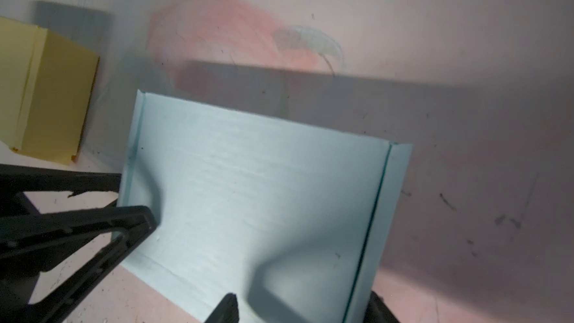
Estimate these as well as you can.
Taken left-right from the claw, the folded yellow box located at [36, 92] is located 8.7 inches to the left.
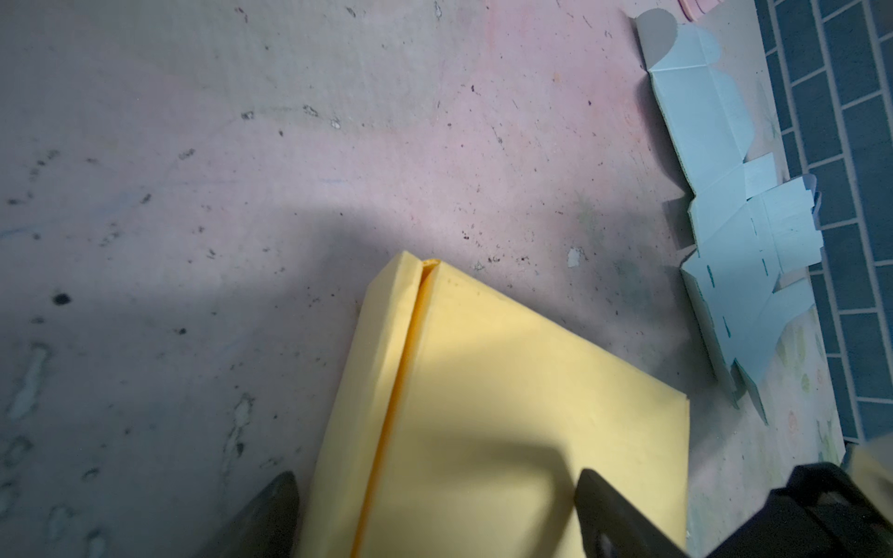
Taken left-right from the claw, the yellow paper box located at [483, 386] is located 0.6 inches to the right.
